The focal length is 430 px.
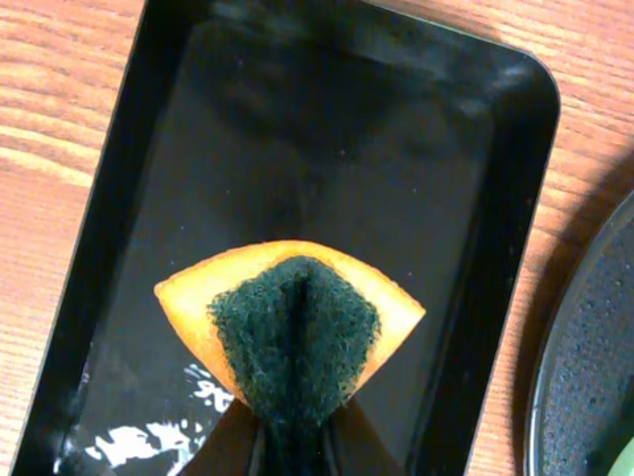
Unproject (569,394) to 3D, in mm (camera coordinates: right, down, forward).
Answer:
(135, 84, 236)

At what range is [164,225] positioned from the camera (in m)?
0.212

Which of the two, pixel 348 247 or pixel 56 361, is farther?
pixel 348 247

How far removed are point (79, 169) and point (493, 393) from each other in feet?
0.807

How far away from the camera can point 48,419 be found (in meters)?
0.185

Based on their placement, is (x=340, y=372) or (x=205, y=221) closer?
(x=340, y=372)

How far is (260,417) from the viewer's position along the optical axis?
7.2cm

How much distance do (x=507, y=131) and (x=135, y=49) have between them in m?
0.184

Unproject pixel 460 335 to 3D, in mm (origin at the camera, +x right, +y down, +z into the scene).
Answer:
(73, 50, 224)

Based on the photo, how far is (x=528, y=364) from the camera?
0.238 meters

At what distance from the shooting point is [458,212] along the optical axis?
0.761 ft

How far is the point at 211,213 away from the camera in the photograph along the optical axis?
21.5 centimetres

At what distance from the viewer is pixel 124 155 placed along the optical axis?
18.8 centimetres

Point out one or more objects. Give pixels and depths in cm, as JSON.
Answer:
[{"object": "folded orange-and-green sponge", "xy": [289, 325], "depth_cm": 8.0}]

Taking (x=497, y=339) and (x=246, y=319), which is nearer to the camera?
(x=246, y=319)

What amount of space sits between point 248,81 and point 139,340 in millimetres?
142

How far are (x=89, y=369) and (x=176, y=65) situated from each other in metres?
0.158

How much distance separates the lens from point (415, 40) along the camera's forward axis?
205 millimetres
